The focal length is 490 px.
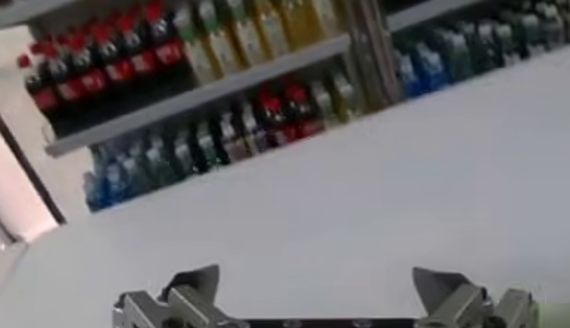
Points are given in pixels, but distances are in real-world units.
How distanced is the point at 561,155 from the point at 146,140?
4.151ft

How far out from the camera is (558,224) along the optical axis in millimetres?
391

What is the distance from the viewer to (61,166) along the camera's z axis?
6.197ft

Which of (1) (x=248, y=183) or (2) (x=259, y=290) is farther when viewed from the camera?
(1) (x=248, y=183)

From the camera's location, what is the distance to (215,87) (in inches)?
51.82

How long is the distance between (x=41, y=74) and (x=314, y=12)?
0.740m

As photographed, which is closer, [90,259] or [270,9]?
[90,259]

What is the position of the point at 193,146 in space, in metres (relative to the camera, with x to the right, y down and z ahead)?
(-0.268, -0.053, 1.432)

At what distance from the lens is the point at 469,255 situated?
39.6cm

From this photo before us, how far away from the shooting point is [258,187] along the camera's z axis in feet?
1.969

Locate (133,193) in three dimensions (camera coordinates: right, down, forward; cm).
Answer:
(-44.7, 8.6, 143.5)

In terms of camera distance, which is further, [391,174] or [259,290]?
[391,174]

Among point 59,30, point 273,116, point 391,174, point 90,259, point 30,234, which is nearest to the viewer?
point 391,174

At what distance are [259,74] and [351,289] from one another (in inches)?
38.54

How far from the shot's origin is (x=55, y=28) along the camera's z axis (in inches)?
60.02

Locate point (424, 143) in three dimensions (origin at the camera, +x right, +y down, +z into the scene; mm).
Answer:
(162, -24, 560)

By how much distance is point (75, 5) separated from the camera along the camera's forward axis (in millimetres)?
1493

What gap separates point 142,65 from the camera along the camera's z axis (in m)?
1.281

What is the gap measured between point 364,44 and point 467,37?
0.362 m

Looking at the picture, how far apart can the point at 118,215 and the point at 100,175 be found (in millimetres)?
876

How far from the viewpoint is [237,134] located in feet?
4.600

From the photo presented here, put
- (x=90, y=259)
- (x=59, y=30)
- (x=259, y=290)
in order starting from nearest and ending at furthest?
(x=259, y=290) < (x=90, y=259) < (x=59, y=30)

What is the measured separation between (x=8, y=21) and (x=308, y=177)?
1.031 m
